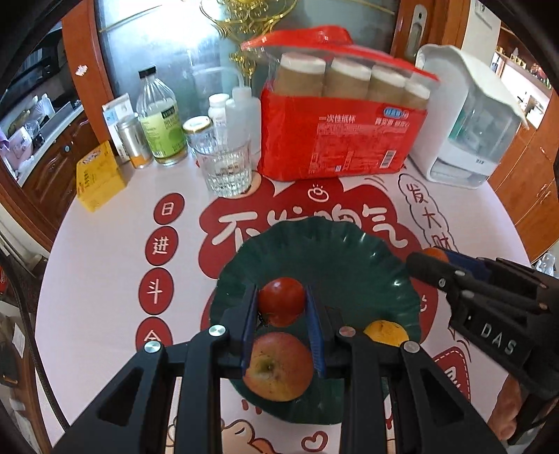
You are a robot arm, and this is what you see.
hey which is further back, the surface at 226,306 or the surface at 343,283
the surface at 343,283
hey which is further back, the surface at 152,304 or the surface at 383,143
the surface at 383,143
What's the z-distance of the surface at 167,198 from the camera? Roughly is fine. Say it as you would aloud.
thirty-two centimetres
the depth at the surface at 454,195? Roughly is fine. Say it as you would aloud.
thirty-six centimetres
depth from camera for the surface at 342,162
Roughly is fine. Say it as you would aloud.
thirty-two centimetres
